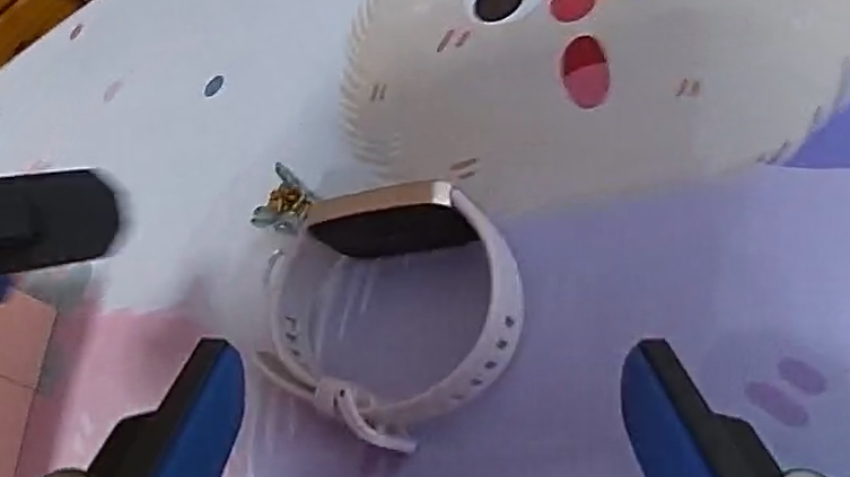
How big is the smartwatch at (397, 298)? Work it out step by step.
True size ≈ 6.1 cm
Edges: (320, 413), (466, 198)
Size in pixels = √((466 - 320)² + (413 - 198)²) = 260 px
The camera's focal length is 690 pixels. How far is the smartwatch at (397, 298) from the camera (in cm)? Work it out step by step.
Distance = focal length × true size / size in pixels = 690 × 6.1 / 260 = 16.2 cm
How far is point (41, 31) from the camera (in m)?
1.002
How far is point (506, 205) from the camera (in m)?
0.179
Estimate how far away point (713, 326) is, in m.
0.136
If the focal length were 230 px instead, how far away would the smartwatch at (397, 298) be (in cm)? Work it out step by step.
Distance = focal length × true size / size in pixels = 230 × 6.1 / 260 = 5.4 cm
